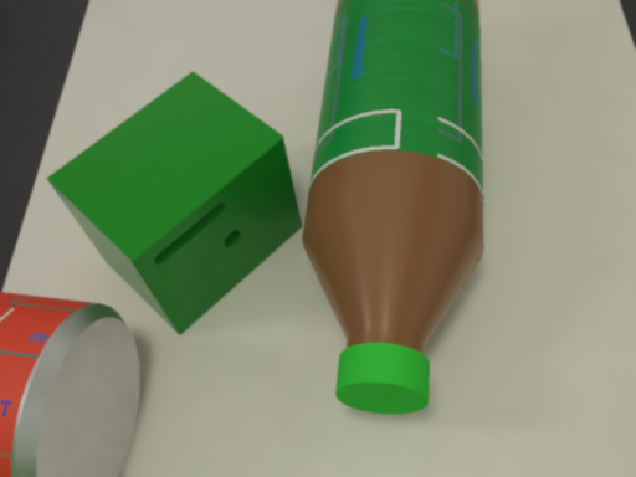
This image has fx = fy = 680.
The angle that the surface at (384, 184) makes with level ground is 4 degrees.
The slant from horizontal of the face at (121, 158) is 0 degrees.
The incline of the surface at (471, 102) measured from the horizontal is 57 degrees.
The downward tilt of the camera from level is 57 degrees.
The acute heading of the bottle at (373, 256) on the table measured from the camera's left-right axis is 84 degrees.
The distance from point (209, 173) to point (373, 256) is 7 cm.
